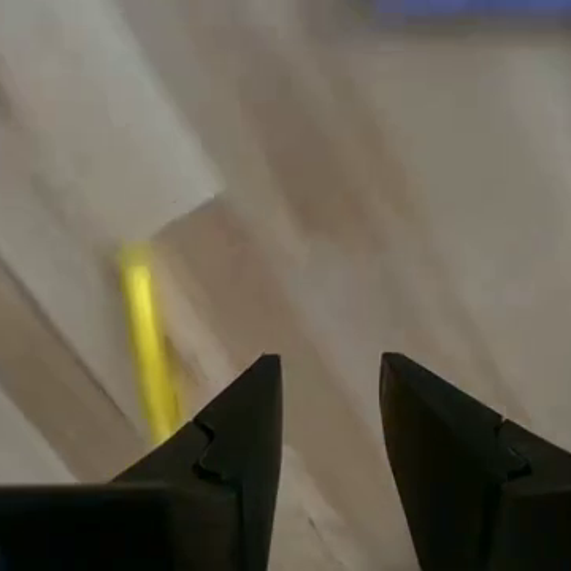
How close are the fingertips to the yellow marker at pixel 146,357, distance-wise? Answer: 103 millimeters.
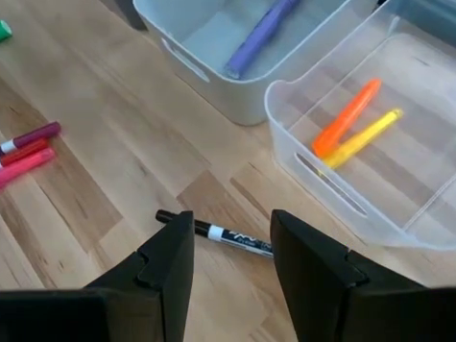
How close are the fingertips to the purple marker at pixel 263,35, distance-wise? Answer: 246 millimeters.
